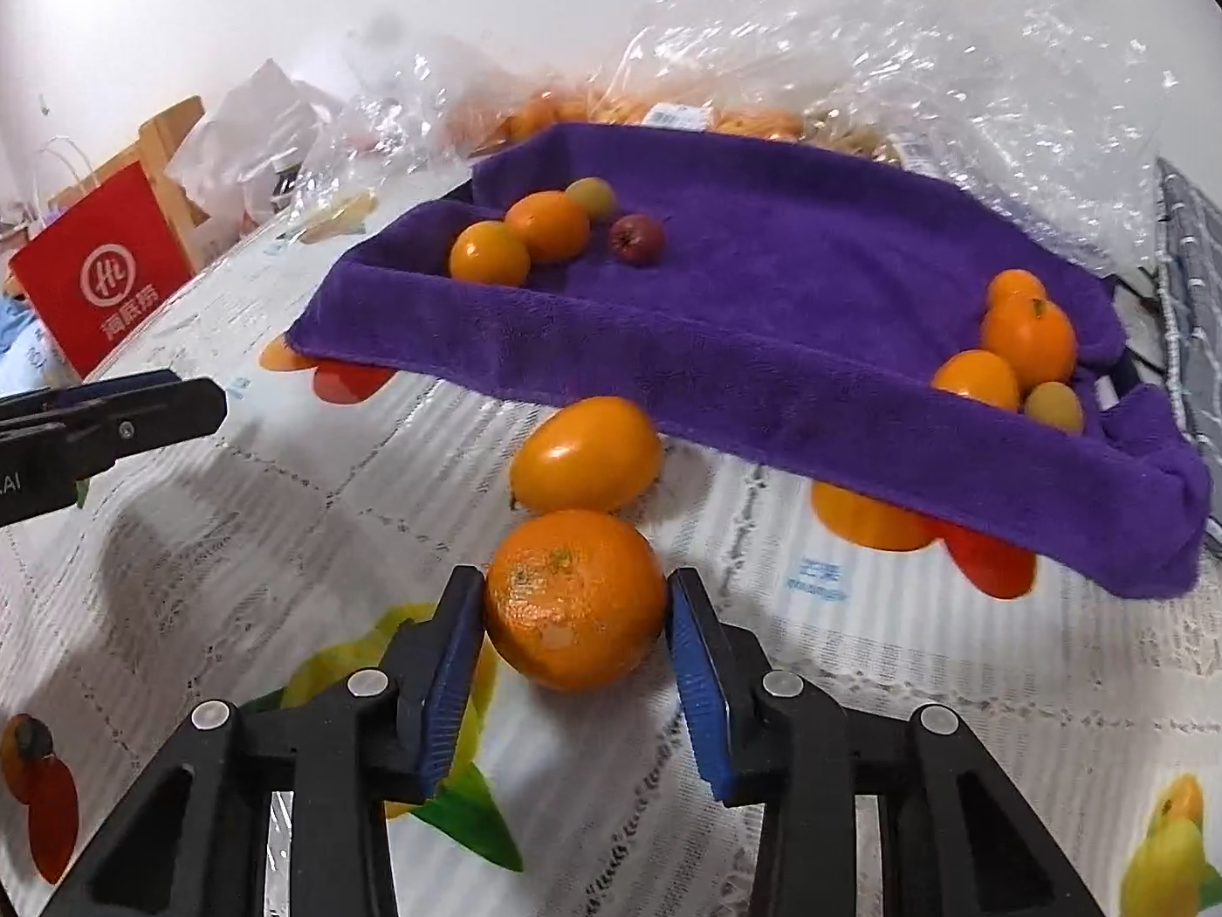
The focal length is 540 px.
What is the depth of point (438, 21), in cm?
43.8
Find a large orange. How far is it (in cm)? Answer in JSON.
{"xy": [1023, 328], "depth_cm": 14.1}
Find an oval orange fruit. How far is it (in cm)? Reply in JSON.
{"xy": [489, 253], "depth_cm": 20.9}
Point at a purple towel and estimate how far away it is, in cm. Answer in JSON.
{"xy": [814, 285], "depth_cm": 21.3}
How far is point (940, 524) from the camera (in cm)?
13.4
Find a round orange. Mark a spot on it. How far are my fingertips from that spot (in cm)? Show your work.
Where the fingertips would meet: at (579, 592), depth: about 12.9 cm
Round orange: at (576, 589), depth: about 10.3 cm
Ahead = object depth - fingertip depth = 10.3 - 12.9 = -2.6 cm
Right of the fingertips: about -0.1 cm
Down from the fingertips: about -0.8 cm
Total distance = sqrt(ahead^2 + right^2 + down^2) = sqrt((-2.6)^2 + (-0.1)^2 + (-0.8)^2) = 2.7 cm
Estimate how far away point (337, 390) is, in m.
0.204
